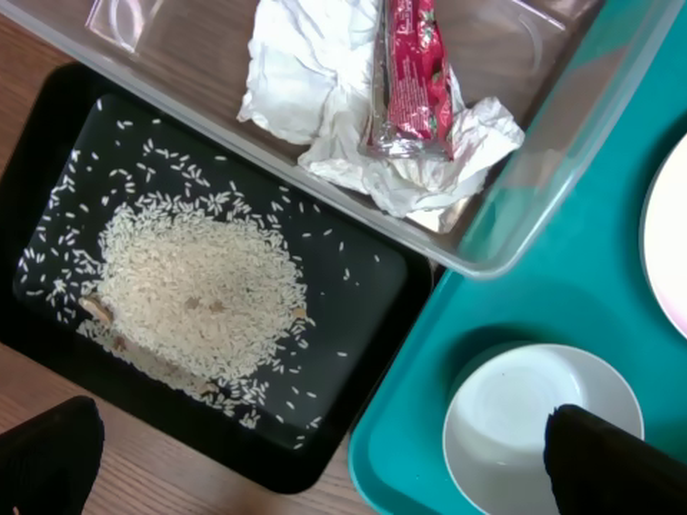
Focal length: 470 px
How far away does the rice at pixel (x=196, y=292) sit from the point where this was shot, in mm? 324mm
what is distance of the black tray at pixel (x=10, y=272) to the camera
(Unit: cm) 32.3cm
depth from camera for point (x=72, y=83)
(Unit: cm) 29.4cm
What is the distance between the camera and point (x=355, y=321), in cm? 32.8cm
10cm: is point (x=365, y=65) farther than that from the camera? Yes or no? Yes
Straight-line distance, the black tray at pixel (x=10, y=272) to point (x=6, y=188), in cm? 6.7cm
